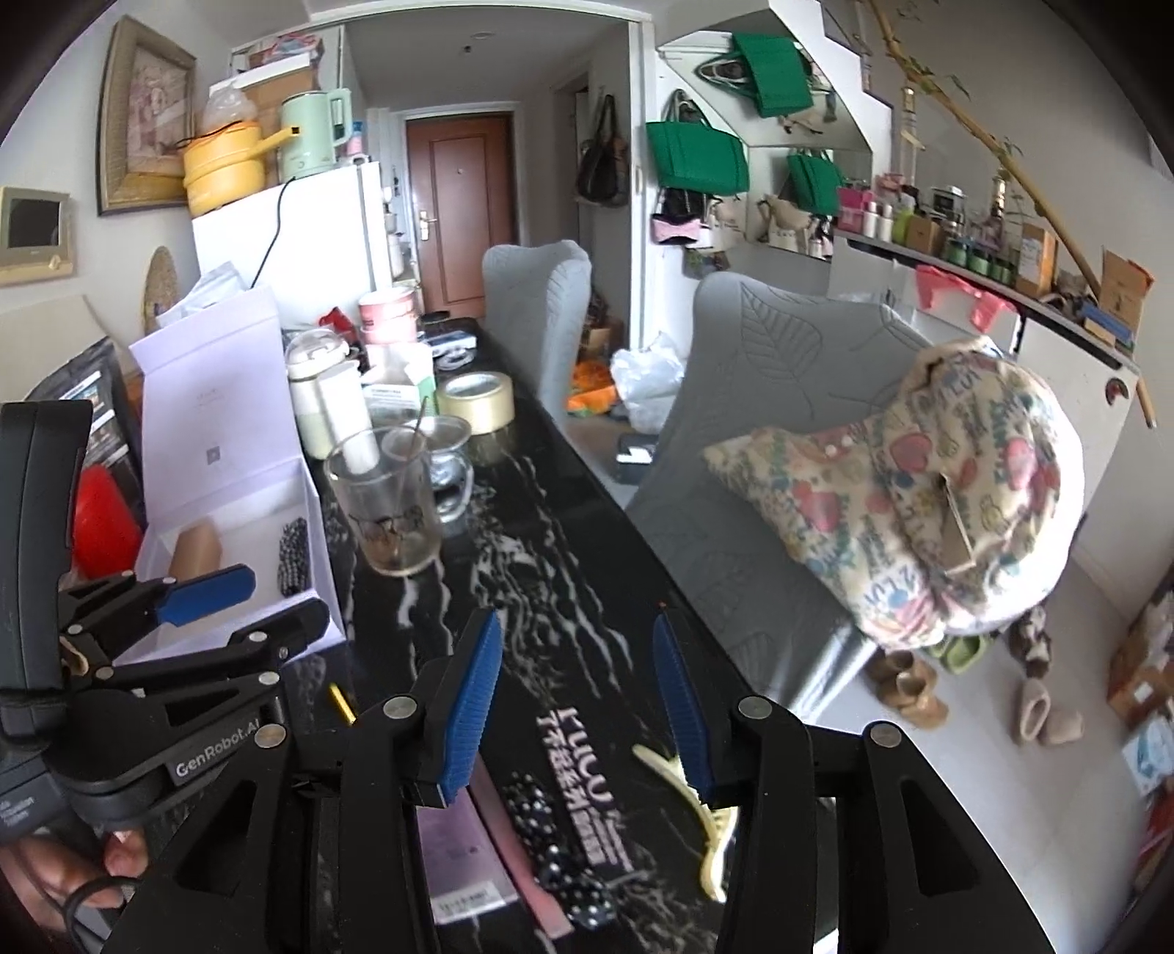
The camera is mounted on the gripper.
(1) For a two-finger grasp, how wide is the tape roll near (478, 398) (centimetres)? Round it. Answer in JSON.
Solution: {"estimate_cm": 10}
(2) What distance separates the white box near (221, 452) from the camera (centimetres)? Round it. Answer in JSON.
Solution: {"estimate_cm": 40}
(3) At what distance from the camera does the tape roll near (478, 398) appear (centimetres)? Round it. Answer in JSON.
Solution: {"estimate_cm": 55}
